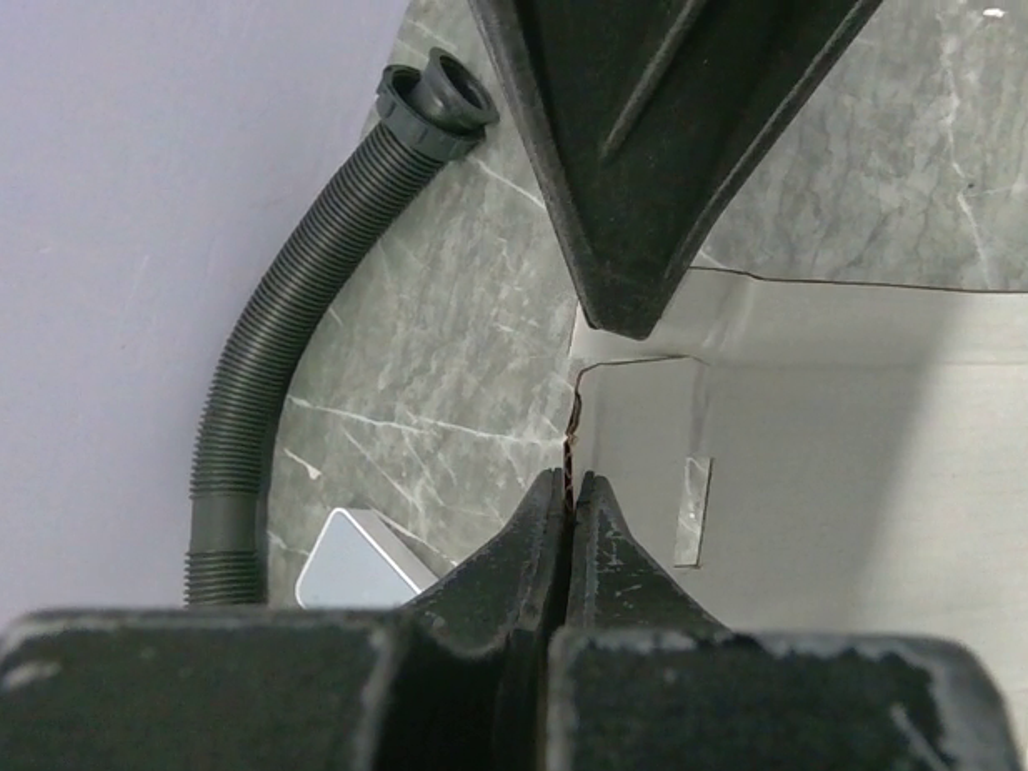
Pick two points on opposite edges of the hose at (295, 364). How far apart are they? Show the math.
Actual span ≈ 39.8 cm
Opposite edges: (185, 592), (447, 53)
Apparent span = sqrt((447 - 185)^2 + (592 - 53)^2) = 599 px
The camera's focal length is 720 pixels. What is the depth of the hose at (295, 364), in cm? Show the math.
Distance = focal length * actual span / apparent span = 720 * 39.8 / 599 = 47.8 cm
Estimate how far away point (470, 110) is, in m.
0.446
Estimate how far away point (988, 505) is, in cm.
20.9
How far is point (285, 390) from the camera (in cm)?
53.9
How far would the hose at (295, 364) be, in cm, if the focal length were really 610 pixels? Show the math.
Distance = focal length * actual span / apparent span = 610 * 39.8 / 599 = 40.5 cm
